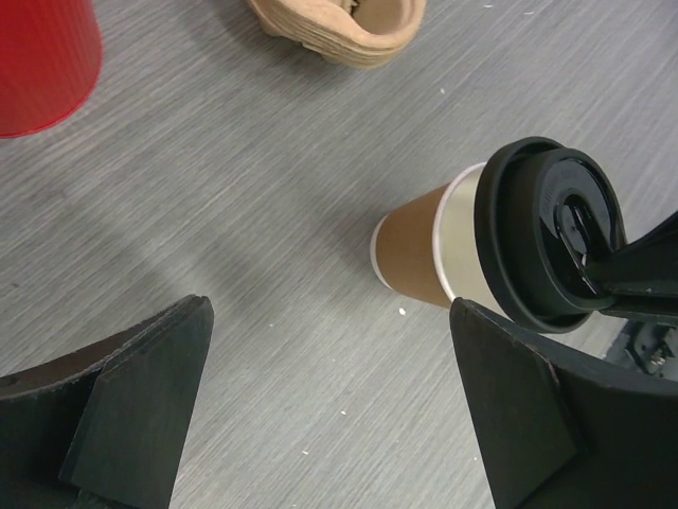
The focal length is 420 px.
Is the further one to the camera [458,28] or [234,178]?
[458,28]

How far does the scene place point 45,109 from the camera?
19.7 cm

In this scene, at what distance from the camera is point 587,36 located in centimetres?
40.0

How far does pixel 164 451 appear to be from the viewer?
0.109m

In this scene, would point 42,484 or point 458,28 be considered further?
point 458,28

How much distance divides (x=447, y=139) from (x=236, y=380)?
233mm

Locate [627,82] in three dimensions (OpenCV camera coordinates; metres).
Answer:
(0.297, -0.180, 0.424)

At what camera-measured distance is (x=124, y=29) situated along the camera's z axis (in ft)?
0.760

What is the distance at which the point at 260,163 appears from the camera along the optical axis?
261 millimetres

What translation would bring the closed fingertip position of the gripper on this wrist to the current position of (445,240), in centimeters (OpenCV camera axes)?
(5.4, -2.6, 5.2)

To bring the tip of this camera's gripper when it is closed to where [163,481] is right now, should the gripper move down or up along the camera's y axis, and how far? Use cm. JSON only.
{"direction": "down", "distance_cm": 4.1}

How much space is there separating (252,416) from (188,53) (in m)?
0.221

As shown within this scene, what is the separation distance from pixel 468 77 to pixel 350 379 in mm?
253

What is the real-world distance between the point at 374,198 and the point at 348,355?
4.33 inches

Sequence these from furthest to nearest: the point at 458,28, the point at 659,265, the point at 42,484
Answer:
the point at 458,28, the point at 659,265, the point at 42,484

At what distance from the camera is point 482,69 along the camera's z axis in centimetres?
34.2

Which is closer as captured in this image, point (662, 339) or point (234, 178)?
point (234, 178)

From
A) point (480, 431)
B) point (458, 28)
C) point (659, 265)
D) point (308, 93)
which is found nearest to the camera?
point (480, 431)

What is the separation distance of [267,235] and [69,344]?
12.2cm

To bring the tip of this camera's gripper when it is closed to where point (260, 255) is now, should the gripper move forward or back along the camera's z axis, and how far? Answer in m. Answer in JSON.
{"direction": "forward", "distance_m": 0.110}

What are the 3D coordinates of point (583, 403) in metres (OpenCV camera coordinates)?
(0.042, 0.026, 0.072)

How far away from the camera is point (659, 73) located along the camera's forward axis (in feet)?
1.471

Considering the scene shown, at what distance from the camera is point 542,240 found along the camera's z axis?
0.167 metres

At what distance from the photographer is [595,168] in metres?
0.183

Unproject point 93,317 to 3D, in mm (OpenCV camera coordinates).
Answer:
(-131, 32, 220)

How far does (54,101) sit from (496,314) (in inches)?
8.55

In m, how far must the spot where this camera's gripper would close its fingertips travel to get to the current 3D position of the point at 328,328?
0.130
